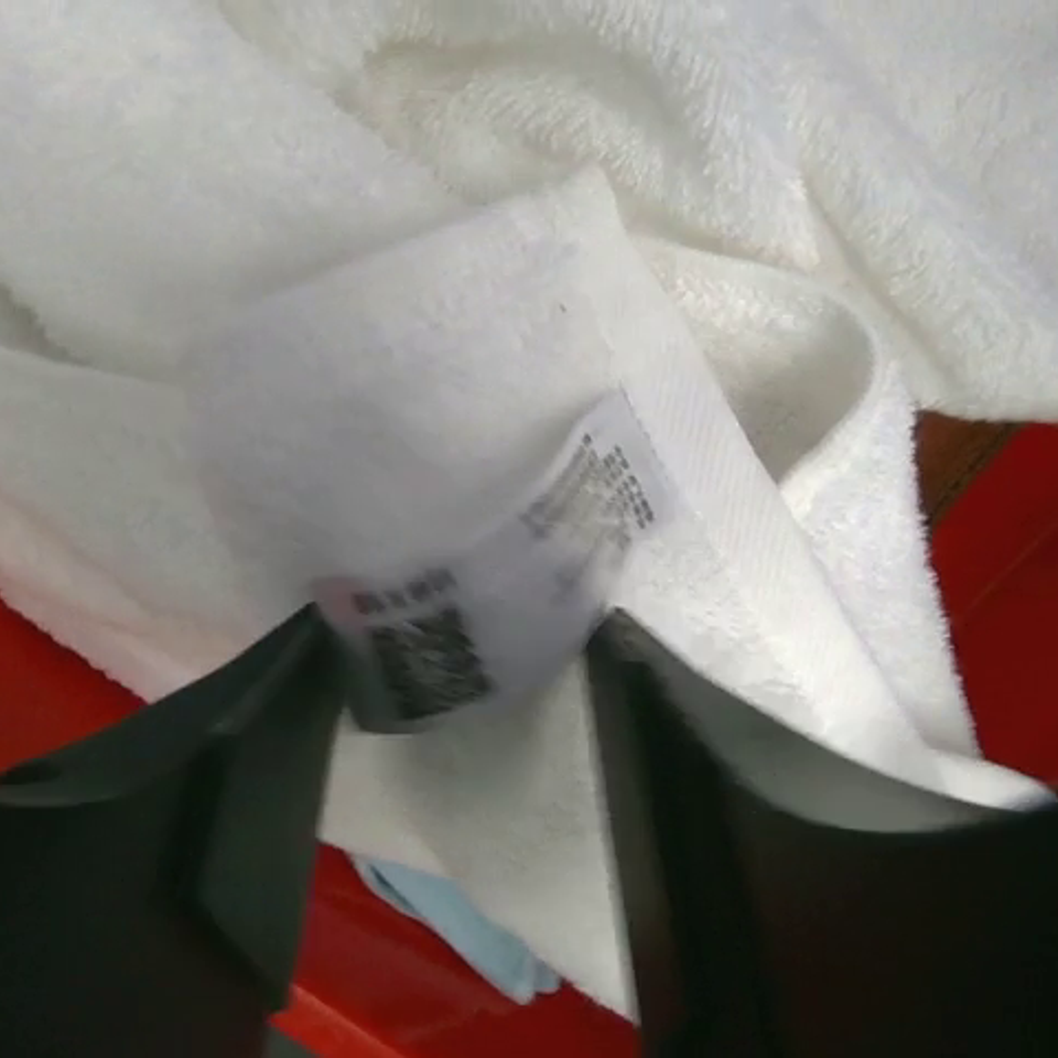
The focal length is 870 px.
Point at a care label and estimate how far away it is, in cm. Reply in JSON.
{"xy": [466, 629], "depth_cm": 13.9}
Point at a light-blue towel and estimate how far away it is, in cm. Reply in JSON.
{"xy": [477, 946], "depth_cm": 23.2}
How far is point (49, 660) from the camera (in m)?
0.20
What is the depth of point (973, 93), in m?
0.17
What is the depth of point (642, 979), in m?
0.10
